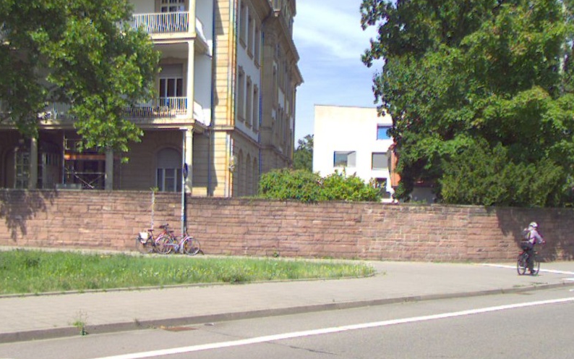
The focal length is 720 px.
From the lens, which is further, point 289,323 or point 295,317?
point 295,317

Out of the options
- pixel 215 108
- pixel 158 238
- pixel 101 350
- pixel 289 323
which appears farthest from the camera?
pixel 215 108

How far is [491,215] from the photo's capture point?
31611 millimetres

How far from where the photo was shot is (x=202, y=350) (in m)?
8.68

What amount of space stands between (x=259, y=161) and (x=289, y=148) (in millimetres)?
14005

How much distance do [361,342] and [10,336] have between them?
4.68 meters

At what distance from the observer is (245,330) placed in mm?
10600

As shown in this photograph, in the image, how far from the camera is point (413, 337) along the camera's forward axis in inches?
411

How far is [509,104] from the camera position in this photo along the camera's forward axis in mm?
30596

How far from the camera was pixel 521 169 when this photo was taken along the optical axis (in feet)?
101

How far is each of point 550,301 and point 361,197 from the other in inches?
515

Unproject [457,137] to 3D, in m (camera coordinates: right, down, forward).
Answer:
(7.22, -1.67, 33.10)

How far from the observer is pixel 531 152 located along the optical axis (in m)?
31.5

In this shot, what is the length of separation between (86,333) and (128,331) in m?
0.62

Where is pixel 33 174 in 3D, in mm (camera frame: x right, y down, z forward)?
(-13922, -315, 38023)

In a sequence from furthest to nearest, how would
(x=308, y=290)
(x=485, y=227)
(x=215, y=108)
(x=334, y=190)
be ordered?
(x=215, y=108) > (x=485, y=227) > (x=334, y=190) > (x=308, y=290)

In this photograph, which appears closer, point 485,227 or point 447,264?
point 447,264

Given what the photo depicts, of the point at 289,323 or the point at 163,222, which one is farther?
the point at 163,222

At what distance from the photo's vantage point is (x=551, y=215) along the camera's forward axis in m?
33.9

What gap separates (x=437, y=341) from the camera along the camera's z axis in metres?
10.2

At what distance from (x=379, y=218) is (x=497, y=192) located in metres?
5.50

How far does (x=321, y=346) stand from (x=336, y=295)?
18.5 feet

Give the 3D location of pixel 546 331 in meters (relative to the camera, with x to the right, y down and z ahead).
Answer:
(3.89, 2.25, 11.64)
